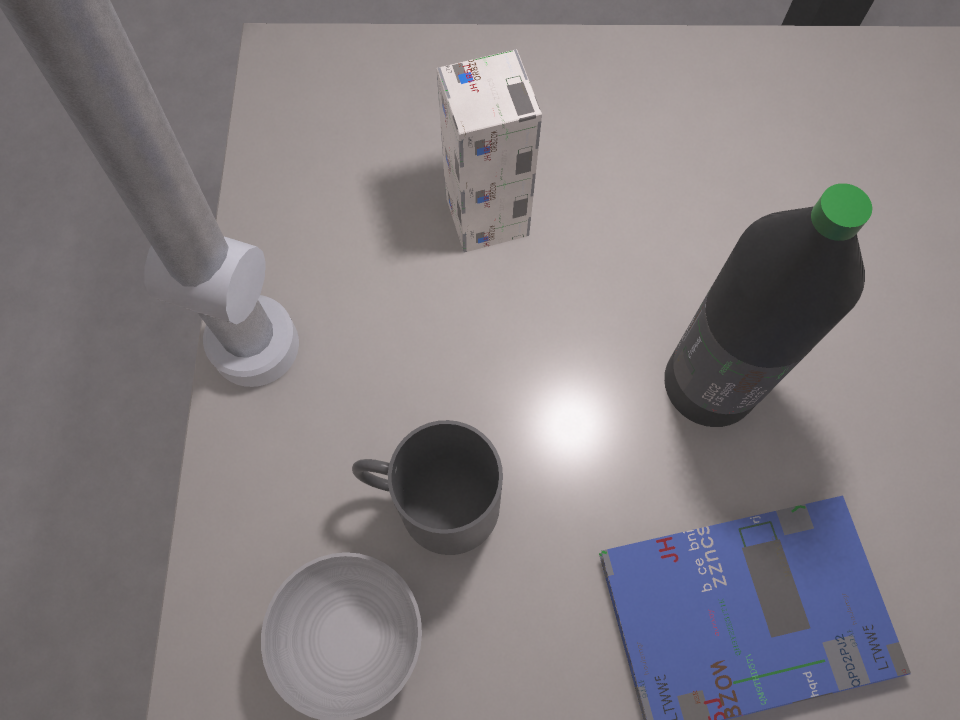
**Let me know the depth of the box at (489, 147).**
The camera is separated from the box at (489, 147) by 68.0 centimeters.

**Report the depth value at the spot at pixel (143, 24).**
In camera coordinates, the spot at pixel (143, 24) has a depth of 211.2 centimeters.

**What's the as-the-crow-flies distance from the spot at pixel (692, 245) to the bottle at (770, 307)?**
Going straight from the spot at pixel (692, 245) to the bottle at (770, 307) covers 29.7 centimeters.

**Seen from the camera, which is farther off, the bowl at (341, 636) or the spot at pixel (692, 245)?**
Depth comparison of the bowl at (341, 636) and the spot at pixel (692, 245): the farther is the spot at pixel (692, 245).

